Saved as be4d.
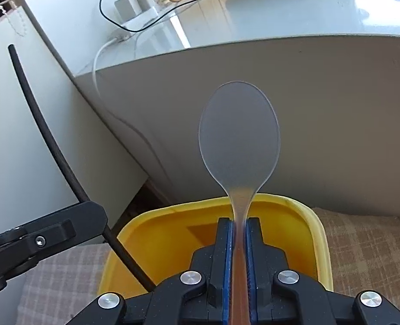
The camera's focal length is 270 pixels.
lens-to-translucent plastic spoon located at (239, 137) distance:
137 mm
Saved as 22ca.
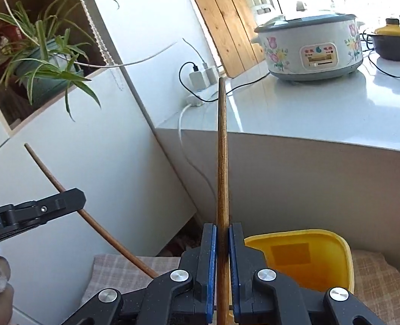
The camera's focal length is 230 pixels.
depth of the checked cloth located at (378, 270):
261 mm
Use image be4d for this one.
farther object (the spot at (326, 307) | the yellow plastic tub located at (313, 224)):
the yellow plastic tub located at (313, 224)
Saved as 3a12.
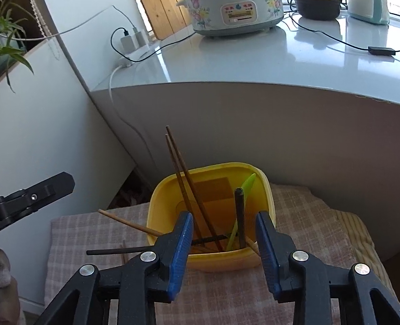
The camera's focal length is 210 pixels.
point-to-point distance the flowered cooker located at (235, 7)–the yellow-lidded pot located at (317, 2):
300 mm
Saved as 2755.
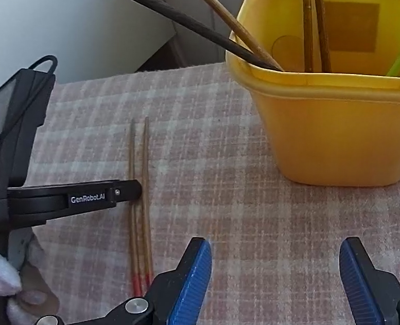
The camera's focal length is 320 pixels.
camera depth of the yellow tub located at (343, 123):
160 mm
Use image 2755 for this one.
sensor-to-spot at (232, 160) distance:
290 mm
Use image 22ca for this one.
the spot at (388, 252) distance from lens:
283 mm
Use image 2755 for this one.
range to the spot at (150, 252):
269 mm
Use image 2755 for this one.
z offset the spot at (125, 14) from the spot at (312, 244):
313 mm
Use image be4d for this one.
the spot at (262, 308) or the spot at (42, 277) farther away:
the spot at (42, 277)
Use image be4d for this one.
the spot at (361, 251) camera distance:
223 mm
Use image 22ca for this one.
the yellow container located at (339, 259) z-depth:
216 mm
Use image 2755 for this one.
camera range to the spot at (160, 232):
276 mm
